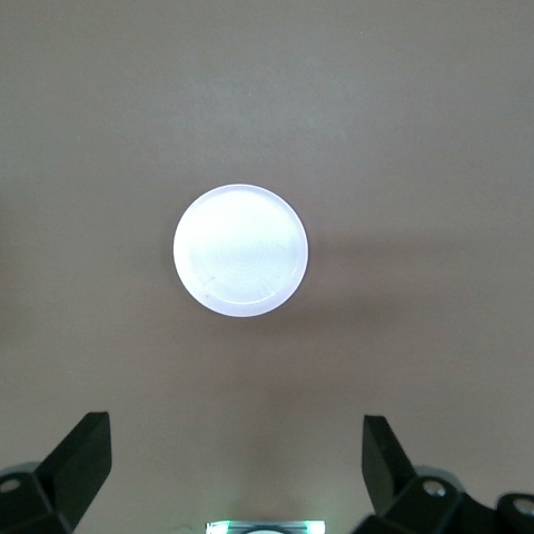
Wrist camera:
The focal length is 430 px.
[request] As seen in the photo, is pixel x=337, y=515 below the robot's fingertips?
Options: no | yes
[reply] yes
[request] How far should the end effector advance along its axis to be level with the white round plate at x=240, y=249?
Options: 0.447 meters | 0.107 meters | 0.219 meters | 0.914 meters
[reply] 0.447 meters
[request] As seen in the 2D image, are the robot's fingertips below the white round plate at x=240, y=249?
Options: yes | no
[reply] yes
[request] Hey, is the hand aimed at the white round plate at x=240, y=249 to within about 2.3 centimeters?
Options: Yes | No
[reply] No
